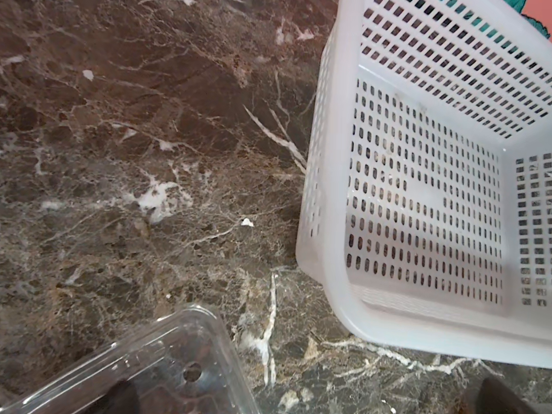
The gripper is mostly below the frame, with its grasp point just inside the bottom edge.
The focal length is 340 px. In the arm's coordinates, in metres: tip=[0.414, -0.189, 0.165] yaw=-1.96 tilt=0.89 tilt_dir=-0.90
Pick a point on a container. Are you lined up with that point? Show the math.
Container: at (178, 361)
Where the gripper would land if it went straight down: (183, 345)
Offset right in the picture ~ -0.003 m
Offset up in the picture ~ -0.010 m
Picture right, in the arm's axes = (cos(yaw), sin(yaw)) = (cos(-1.96), sin(-1.96)) = (-0.379, -0.925)
Picture up, in the arm's axes = (-sin(yaw), cos(yaw)) = (0.925, -0.379)
Move = offset right * picture right + offset up * picture up = -0.003 * (-0.379, -0.925) + (-0.010) * (0.925, -0.379) = (-0.008, 0.007) m
New position = tip + move = (0.414, -0.189) + (-0.008, 0.007) = (0.406, -0.182) m
Length of the move = sqrt((-0.008)**2 + 0.007**2) = 0.011 m
Lined up (within 0.02 m)? 0.011 < 0.02, so yes
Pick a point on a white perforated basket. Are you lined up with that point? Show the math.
White perforated basket: at (464, 193)
Where the gripper would land if it went straight down: (183, 345)
Offset right in the picture ~ 0.292 m
Offset up in the picture ~ 0.136 m
Picture right, in the arm's axes = (cos(yaw), sin(yaw)) = (cos(-1.96), sin(-1.96)) = (-0.379, -0.925)
Picture up, in the arm's axes = (-sin(yaw), cos(yaw)) = (0.925, -0.379)
Move = offset right * picture right + offset up * picture up = 0.292 * (-0.379, -0.925) + 0.136 * (0.925, -0.379) = (0.015, -0.322) m
New position = tip + move = (0.414, -0.189) + (0.015, -0.322) = (0.429, -0.511) m
Length of the move = sqrt(0.015**2 + (-0.322)**2) = 0.322 m
Lined up (within 0.02 m)? 0.322 >= 0.02, so no
